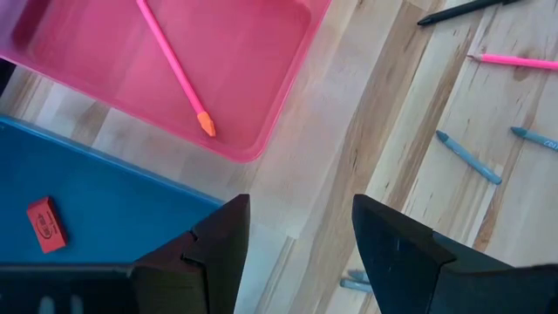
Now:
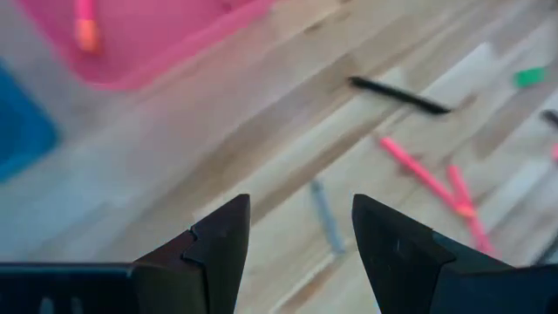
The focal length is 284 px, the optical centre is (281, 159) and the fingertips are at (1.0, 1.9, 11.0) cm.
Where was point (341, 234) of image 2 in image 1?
[488, 165]
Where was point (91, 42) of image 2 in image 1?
[211, 128]
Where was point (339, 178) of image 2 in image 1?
[457, 119]
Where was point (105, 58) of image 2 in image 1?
[225, 135]
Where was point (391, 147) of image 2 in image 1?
[493, 60]
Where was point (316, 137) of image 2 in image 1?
[417, 94]
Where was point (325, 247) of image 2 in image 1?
[481, 183]
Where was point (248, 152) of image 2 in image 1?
[368, 140]
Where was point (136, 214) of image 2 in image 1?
[311, 239]
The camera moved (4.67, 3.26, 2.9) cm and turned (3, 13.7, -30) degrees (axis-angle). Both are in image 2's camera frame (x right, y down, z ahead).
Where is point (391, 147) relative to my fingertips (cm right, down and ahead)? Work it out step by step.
Match in image 1: (493, 60)
Lens distortion: small
Corrected for the turn = (493, 60) rotated by (-3, -13.7, 30) degrees = (416, 174)
Shift in y = 174 - 147 = 27 px
Pixels from centre = 174 - 159 = 15 px
Depth = (focal length * move down - pixels from centre * move ahead) / shift = (284 * 3.26 - 15 * 2.9) / 27 = (925.84 - 43.5) / 27 = 882.34 / 27 = 32.7 cm
Right of the camera = (x - centre x) * depth / focal length = (391 - 281) * 32.7 / 284 = 12.7 cm
Down from the camera = (y - centre y) * depth / focal length = (147 - 159) * 32.7 / 284 = -1.4 cm
Offset = (right, down, depth) - fingertips = (12.7, -1.4, 32.7) - (1.0, 1.9, 11.0) = (11.7, -3.3, 21.7) cm
Between the fingers? no
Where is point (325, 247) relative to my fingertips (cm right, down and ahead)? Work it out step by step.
Match in image 1: (481, 183)
Lens distortion: small
Corrected for the turn = (481, 183) rotated by (-3, -13.7, 30) degrees = (360, 265)
Shift in x = 360 - 325 = 35 px
Pixels from centre = 360 - 281 = 79 px
Depth = (focal length * move right - pixels from centre * move ahead) / shift = (284 * 4.67 - 79 * 2.9) / 35 = (1326.28 - 229.1) / 35 = 1097.18 / 35 = 31.3 cm
Right of the camera ≈ 5.0 cm
Down from the camera ≈ 9.8 cm
Offset = (right, down, depth) - fingertips = (5.0, 9.8, 31.3) - (1.0, 1.9, 11.0) = (4.0, 7.9, 20.3) cm
Between the fingers? no
